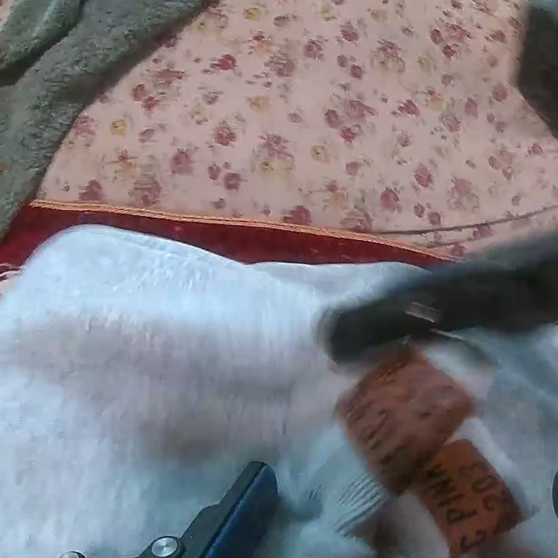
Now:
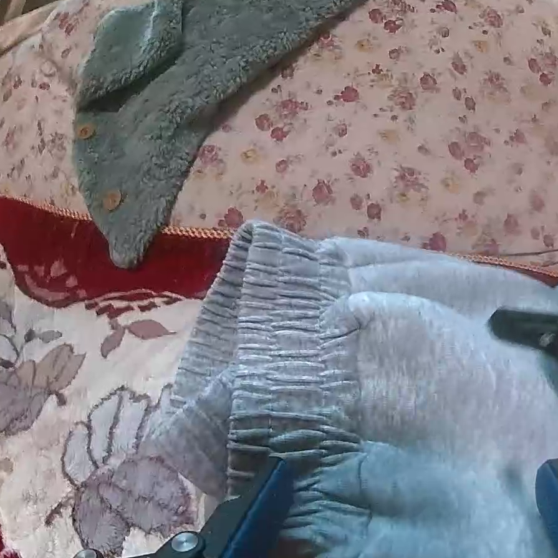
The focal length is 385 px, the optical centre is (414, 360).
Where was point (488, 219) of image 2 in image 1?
[362, 192]
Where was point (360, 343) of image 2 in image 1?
moved
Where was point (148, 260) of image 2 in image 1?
[12, 234]
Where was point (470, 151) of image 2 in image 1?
[349, 119]
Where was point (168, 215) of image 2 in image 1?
[35, 187]
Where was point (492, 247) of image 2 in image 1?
[364, 223]
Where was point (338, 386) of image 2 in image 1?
moved
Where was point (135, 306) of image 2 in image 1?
out of view
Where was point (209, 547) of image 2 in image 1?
on the gripper
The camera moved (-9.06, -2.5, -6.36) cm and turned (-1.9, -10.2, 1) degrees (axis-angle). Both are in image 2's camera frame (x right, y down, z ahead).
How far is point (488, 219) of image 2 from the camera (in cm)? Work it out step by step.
In image 1: (362, 192)
Lens distortion: too large to triangulate
Depth by eye ≈ 49.1 cm
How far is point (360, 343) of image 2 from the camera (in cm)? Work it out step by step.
In image 1: it moved, so can't triangulate
Depth by eye ≈ 13.8 cm
